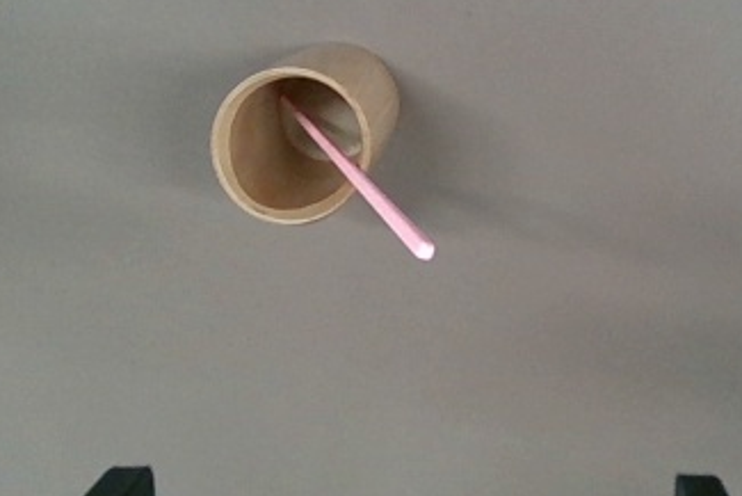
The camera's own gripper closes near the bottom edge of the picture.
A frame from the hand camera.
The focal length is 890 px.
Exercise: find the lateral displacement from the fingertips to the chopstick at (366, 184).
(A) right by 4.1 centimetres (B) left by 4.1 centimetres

B

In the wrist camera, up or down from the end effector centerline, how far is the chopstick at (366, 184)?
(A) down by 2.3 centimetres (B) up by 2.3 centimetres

B

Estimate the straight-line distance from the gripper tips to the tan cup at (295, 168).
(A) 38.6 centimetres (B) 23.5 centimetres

A

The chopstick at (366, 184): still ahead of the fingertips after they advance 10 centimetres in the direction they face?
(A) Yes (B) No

A

